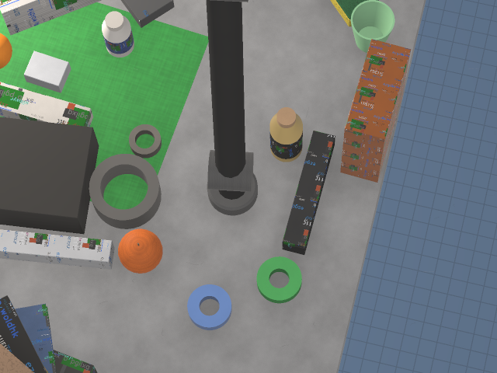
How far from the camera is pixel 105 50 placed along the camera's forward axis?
2665mm

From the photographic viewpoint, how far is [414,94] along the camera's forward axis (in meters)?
3.547

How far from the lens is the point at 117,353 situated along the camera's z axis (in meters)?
2.502

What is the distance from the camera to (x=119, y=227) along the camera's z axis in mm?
2559

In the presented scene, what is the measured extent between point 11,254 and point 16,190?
105 millimetres

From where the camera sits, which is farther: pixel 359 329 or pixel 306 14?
pixel 359 329

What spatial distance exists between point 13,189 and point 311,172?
47.0cm

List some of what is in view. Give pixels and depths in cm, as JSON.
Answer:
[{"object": "bottle", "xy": [117, 34], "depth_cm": 258.7}]

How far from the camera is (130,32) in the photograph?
8.565 ft

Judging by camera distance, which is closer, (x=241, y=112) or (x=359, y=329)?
(x=241, y=112)

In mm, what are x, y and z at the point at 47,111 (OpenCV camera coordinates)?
(-326, -122, 2591)

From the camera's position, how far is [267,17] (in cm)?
267.9

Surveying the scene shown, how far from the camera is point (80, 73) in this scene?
2653 mm

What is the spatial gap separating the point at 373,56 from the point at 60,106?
0.527m

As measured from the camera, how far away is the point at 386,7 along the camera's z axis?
2.597m

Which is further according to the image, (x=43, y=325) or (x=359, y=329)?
(x=359, y=329)

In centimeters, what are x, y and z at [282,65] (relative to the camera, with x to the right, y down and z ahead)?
(5.6, -20.1, 265.0)

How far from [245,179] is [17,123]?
38.1 centimetres
